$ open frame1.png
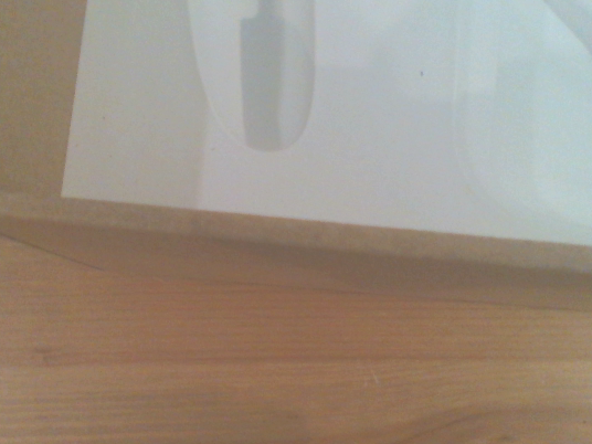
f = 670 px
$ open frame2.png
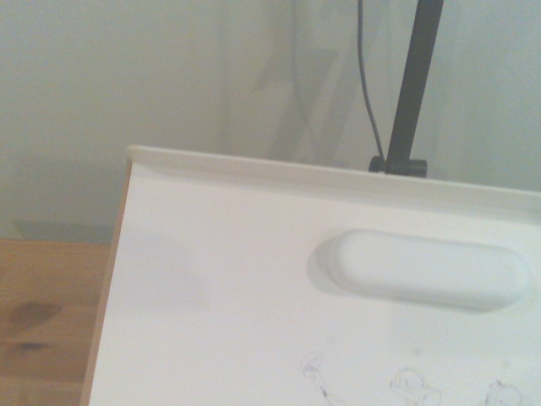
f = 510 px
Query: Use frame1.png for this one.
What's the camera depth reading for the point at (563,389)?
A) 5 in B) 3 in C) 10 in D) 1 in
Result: C
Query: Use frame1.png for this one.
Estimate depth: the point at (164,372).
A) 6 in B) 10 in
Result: B
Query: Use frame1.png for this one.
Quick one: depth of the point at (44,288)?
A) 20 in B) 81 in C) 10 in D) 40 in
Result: C
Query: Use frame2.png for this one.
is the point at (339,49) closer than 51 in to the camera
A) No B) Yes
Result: B
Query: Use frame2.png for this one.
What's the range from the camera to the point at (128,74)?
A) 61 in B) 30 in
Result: B
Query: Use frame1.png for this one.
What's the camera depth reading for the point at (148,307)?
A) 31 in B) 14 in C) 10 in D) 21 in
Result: C
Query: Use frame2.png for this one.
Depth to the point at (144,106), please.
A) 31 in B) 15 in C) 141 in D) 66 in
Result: A
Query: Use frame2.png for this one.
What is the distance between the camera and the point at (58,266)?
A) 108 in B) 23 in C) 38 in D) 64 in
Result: B
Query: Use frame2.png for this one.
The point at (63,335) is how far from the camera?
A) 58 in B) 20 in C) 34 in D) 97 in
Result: B
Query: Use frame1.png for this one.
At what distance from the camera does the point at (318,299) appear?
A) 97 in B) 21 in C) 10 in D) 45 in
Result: C
